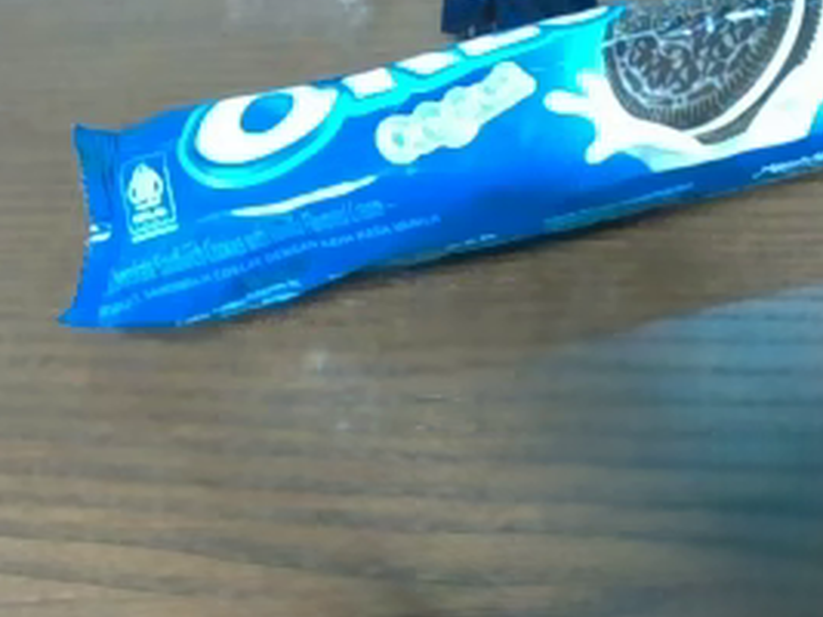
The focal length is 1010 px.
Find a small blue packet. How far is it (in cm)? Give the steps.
Location: (614, 112)
Opposite edges: (476, 39), (521, 237)
Apparent size = sqrt((521 - 476)^2 + (237 - 39)^2) = 203 px
Real size ≈ 4.0 cm
Depth = focal length * real size / apparent size = 1010 * 4.0 / 203 = 19.9 cm
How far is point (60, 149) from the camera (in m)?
0.249
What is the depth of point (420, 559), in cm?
19.2
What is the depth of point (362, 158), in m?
0.191
